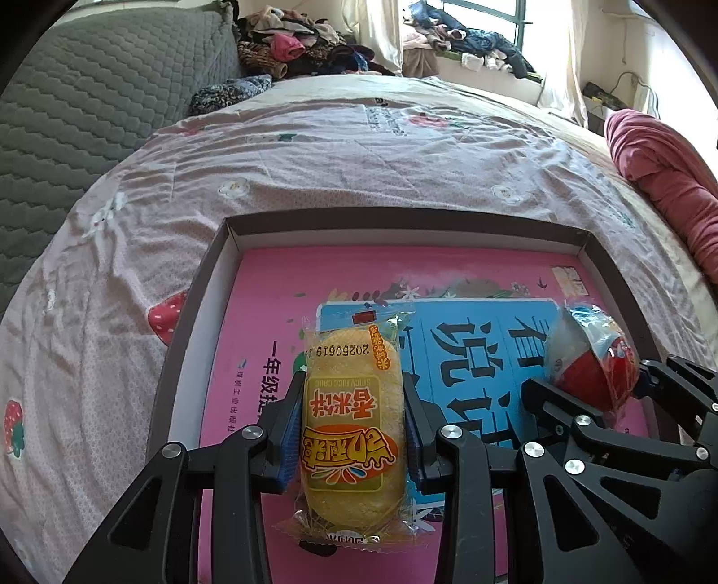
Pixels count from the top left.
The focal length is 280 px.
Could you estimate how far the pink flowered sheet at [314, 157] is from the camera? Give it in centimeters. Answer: 26.9 cm or so.
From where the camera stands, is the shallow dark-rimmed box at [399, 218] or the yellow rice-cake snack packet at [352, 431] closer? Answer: The yellow rice-cake snack packet is closest.
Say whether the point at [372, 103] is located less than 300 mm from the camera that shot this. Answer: no
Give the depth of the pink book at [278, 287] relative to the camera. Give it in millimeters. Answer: Somewhere near 170 mm.
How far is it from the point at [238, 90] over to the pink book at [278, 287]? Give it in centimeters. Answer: Around 92.6 cm, point to point.
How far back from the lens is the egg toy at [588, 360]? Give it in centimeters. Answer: Approximately 9.2 cm.
